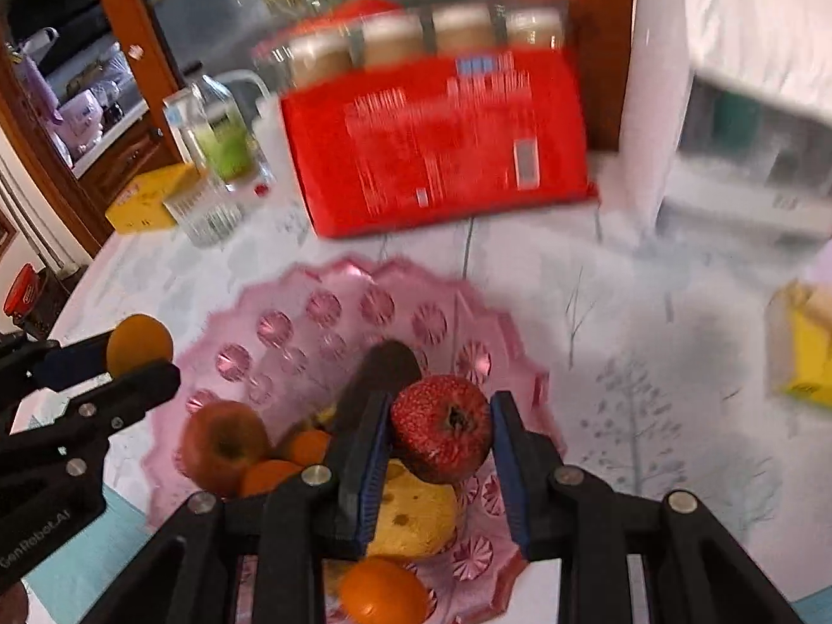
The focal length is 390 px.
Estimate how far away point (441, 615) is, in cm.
14.5
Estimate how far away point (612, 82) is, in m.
0.360
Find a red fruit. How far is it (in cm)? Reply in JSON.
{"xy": [440, 418], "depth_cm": 10.3}
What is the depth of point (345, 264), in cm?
27.7
